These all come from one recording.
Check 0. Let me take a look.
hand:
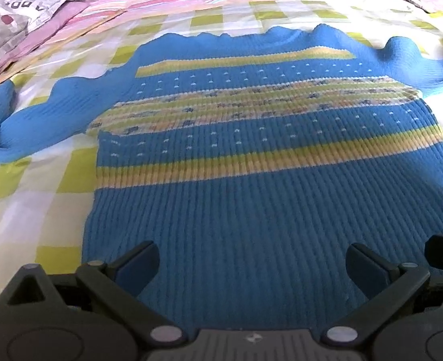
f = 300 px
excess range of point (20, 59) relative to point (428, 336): 46.4 centimeters
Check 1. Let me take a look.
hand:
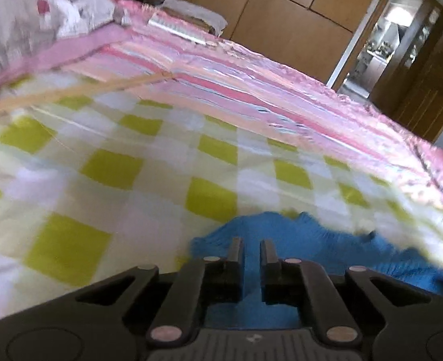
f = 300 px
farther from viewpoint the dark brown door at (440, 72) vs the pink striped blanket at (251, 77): The dark brown door
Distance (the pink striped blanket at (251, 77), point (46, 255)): 70.9 centimeters
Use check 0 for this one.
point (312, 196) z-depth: 21.0 centimeters
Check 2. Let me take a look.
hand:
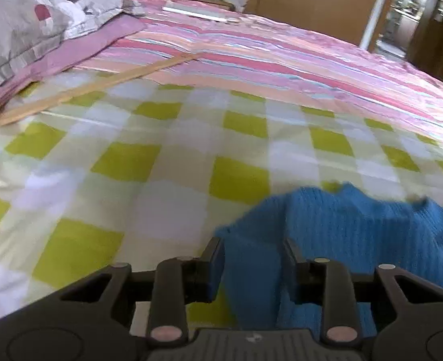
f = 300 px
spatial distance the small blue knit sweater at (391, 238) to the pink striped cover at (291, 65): 52.6 centimeters
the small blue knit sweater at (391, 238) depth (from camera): 18.1 centimeters
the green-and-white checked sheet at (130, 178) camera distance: 25.7 centimeters
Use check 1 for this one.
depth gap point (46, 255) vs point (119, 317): 12.6 centimeters
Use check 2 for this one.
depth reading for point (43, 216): 20.7 centimeters
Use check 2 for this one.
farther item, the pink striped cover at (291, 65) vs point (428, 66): Point (428, 66)
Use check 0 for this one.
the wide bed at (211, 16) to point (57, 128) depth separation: 20.6 centimeters
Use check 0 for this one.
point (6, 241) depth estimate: 21.2 centimeters
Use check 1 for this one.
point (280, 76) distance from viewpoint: 93.5 centimeters
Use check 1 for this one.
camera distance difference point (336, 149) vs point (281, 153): 12.4 centimeters
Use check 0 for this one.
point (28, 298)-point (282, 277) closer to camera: Point (28, 298)
